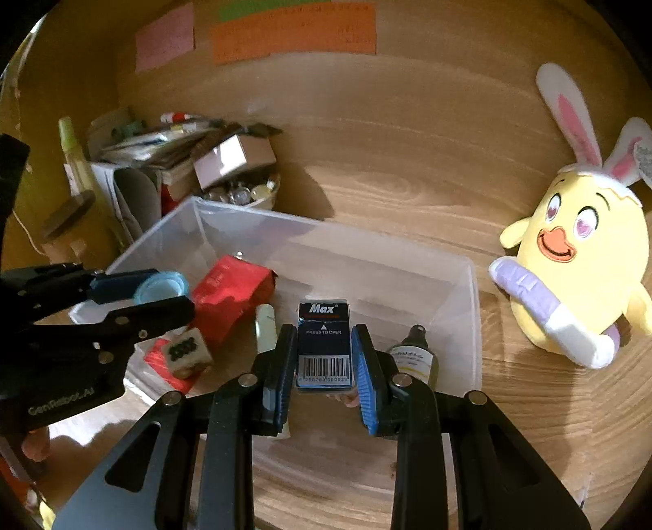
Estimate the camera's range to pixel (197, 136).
Depth: 23.3 cm.
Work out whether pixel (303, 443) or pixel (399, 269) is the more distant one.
Pixel (399, 269), I'd say.
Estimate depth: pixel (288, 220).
Maybe 19.3 cm.
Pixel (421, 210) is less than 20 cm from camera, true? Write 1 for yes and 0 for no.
0
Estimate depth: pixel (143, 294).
Maybe 13.3 cm.
